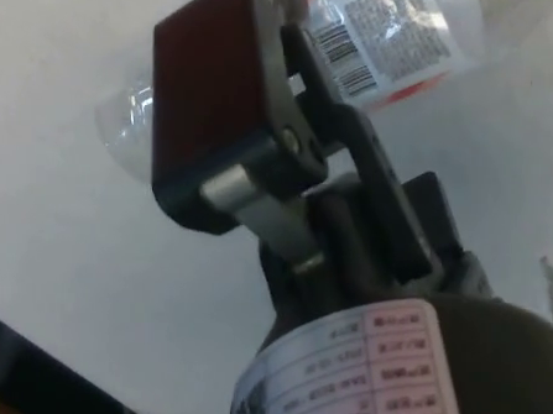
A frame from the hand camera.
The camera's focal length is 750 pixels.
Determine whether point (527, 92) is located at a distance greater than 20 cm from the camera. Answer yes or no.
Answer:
Yes
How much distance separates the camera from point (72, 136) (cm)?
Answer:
40.7 cm
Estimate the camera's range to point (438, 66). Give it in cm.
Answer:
25.9 cm
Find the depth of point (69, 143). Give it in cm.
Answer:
41.1 cm
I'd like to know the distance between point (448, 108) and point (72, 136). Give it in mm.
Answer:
199 mm
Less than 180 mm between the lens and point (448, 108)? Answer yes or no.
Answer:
No
